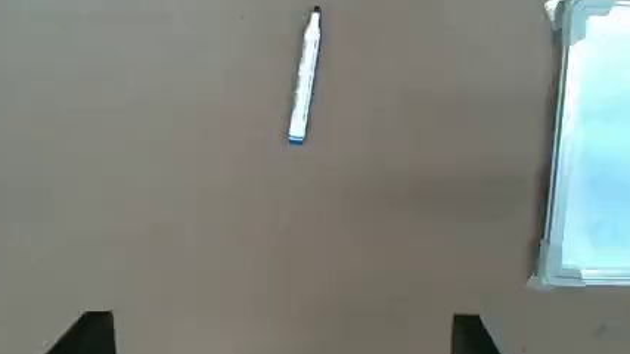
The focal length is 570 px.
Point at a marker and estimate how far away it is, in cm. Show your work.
Location: (307, 77)
Opposite edges: (295, 144), (317, 7)
Size in pixels = sqrt((317 - 295)**2 + (144 - 7)**2) = 139 px
True size ~ 13.6 cm
Depth = focal length * true size / size in pixels = 570 * 13.6 / 139 = 55.8 cm
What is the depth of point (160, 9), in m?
0.559
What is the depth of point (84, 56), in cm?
56.5
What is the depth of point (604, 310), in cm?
61.6
